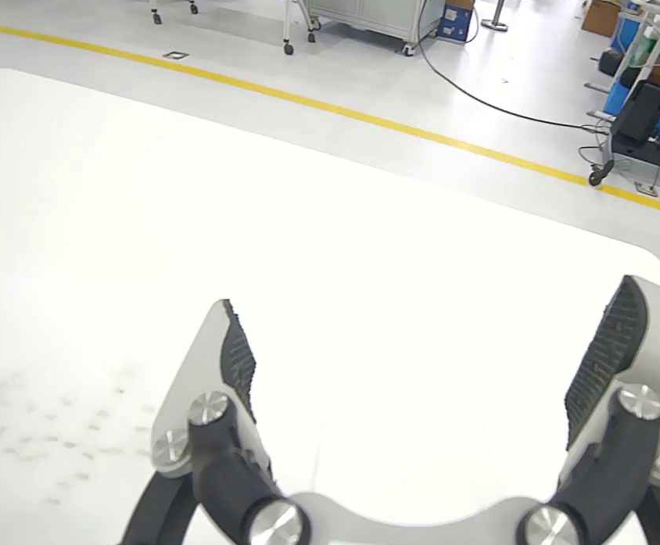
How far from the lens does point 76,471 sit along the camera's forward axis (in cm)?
25.2

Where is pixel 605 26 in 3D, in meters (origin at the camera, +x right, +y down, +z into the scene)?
(3.809, -3.483, 4.470)

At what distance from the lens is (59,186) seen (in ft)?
1.428

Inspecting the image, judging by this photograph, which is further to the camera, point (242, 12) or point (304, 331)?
point (242, 12)

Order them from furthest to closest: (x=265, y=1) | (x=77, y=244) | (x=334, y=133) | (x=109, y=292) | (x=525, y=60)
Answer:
(x=265, y=1) → (x=525, y=60) → (x=334, y=133) → (x=77, y=244) → (x=109, y=292)

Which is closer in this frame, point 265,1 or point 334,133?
point 334,133

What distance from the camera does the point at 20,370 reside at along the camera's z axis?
297 millimetres

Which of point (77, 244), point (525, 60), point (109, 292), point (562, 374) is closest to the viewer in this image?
point (562, 374)

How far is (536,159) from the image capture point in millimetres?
1920

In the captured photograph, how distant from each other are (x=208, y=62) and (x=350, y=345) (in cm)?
269.0

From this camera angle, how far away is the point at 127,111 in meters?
0.540

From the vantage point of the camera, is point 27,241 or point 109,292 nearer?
point 109,292

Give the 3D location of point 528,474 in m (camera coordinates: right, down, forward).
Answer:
(0.142, 0.145, 0.243)

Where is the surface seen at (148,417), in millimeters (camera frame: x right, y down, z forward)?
(-122, 99, 274)

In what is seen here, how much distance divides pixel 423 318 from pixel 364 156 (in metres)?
1.614

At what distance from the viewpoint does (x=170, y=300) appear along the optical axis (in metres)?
0.341

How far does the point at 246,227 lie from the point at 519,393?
11.96 inches

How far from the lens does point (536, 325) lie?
1.075ft

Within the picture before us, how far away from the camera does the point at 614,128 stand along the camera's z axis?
70.34 inches

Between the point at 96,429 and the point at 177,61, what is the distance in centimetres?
272.2

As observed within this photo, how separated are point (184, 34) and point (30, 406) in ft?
10.448

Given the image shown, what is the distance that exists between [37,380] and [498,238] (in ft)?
1.433

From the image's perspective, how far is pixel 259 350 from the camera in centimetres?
31.0
